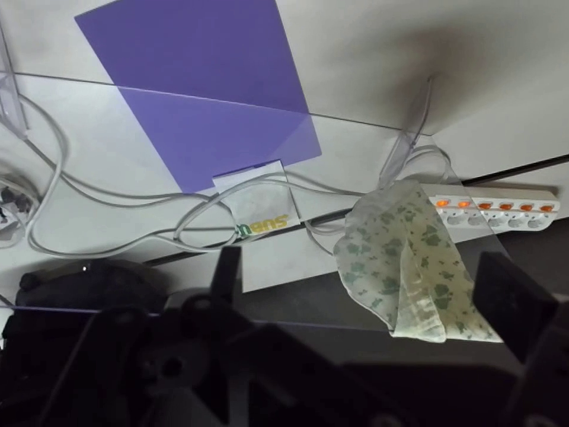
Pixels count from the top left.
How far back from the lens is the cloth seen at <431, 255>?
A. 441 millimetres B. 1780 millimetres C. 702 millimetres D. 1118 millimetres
A
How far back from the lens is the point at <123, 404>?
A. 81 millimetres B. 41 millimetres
A
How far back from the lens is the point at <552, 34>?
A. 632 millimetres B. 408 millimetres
A
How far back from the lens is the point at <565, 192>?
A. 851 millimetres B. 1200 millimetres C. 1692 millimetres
A
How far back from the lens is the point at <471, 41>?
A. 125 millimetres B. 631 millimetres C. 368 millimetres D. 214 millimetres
B
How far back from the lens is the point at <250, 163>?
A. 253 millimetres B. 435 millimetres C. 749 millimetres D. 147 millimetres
C
